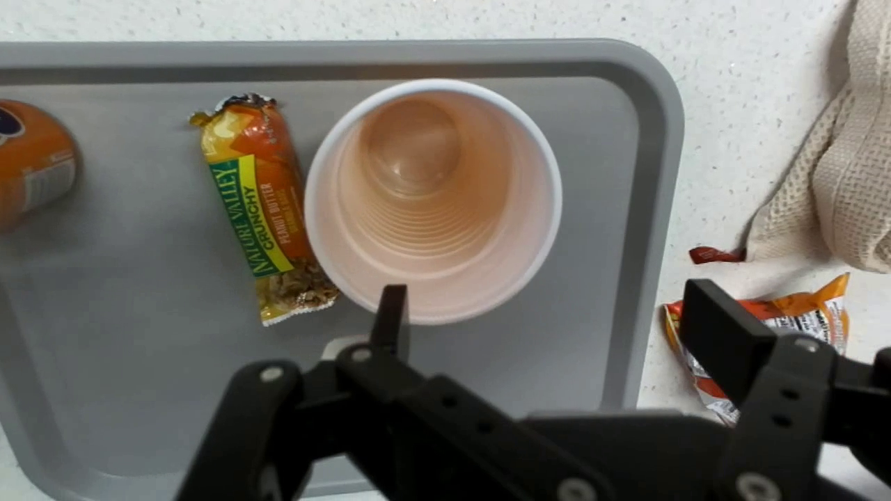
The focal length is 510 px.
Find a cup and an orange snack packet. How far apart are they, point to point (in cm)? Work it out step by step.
Cup: pixel (431, 215), depth: about 28.0 cm
Orange snack packet: pixel (811, 316), depth: about 32.6 cm
Gap across the image: about 24.9 cm
Depth gap = 32.6 - 28.0 = 4.6 cm
Straight-line distance = sqrt(gap across the image^2 + depth gap^2) = sqrt(24.9^2 + 4.6^2) = 25.3 cm
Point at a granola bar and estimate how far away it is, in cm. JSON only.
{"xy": [255, 201], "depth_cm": 26.1}
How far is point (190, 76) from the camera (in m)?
0.264
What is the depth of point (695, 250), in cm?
34.1
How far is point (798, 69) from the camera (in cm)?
30.3
